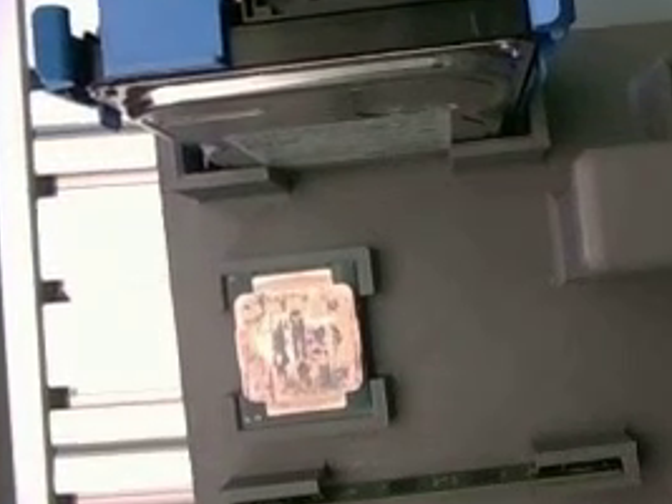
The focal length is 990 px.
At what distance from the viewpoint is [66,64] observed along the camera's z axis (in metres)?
0.220

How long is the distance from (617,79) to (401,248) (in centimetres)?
10.1

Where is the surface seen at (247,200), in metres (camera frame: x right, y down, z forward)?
(-0.031, -0.019, 0.370)

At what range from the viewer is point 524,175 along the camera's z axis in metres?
0.357

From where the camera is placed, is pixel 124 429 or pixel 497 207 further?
pixel 124 429

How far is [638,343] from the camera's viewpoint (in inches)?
13.74

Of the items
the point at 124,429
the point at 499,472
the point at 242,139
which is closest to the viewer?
the point at 242,139

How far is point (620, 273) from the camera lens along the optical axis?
0.730ft

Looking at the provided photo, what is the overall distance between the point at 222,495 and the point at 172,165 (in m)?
0.120

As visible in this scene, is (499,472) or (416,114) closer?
(416,114)

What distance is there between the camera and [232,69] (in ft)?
0.728

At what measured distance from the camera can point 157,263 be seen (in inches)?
15.01

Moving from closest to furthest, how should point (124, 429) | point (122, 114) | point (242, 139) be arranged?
point (122, 114) < point (242, 139) < point (124, 429)

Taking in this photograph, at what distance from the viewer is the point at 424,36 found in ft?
0.712

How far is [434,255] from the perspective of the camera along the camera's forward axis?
14.16 inches

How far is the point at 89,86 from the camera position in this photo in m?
0.228

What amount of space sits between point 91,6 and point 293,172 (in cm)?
10.1

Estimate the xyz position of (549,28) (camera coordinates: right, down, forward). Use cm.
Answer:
(4.6, -4.8, 21.0)

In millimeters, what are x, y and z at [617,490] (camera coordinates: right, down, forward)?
(102, 86, 347)

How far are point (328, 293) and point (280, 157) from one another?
0.055 m

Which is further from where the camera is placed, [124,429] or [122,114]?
[124,429]

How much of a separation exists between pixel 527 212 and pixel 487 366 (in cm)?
5.8

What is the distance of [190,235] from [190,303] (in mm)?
25
